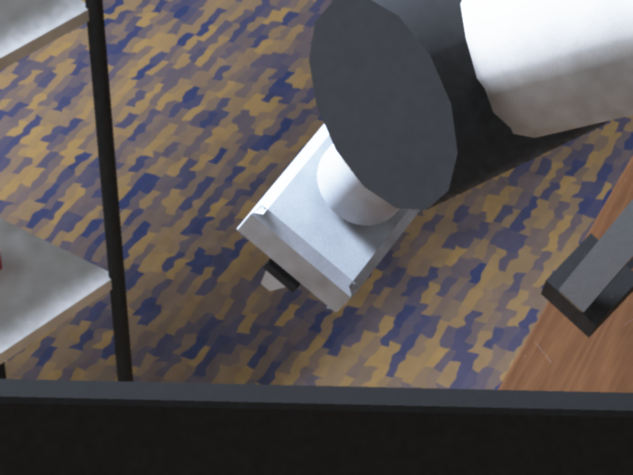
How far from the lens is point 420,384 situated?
2594 mm

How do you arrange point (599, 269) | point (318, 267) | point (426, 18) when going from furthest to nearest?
point (599, 269) → point (318, 267) → point (426, 18)

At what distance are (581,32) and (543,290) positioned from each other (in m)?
0.431

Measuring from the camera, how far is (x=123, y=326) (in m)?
2.261

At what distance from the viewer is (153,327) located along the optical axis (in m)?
2.694

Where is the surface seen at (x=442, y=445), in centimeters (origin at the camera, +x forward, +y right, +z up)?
(47.3, 2.7, -4.4)

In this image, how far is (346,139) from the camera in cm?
89.3

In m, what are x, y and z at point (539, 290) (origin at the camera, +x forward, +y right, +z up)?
(2.743, 0.275, -0.065)

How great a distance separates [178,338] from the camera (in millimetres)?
2675

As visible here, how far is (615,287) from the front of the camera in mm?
1173

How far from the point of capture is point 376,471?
1.569 ft

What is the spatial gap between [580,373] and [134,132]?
1855 millimetres

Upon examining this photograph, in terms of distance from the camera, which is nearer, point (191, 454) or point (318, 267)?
point (191, 454)

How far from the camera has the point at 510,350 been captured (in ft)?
8.677

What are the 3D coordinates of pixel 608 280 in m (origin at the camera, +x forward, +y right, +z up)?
(1.150, 0.151, -0.022)

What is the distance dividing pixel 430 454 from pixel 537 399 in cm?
2.6

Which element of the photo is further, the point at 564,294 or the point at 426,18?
the point at 564,294

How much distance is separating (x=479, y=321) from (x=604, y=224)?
4.305 ft

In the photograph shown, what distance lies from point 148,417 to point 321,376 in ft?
7.022

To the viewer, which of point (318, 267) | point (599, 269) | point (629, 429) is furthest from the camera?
point (599, 269)

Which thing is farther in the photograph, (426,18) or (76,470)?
(426,18)

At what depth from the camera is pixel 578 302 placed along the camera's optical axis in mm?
1163

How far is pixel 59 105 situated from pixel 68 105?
12mm
